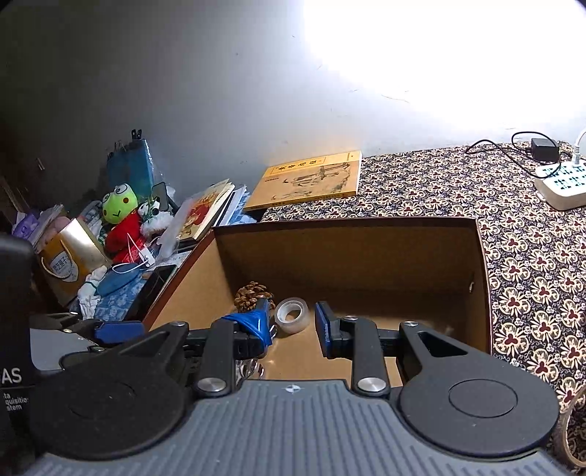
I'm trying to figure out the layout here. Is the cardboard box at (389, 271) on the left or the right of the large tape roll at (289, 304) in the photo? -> right
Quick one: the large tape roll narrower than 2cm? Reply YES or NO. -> NO
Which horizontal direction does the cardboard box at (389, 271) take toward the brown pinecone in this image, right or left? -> left
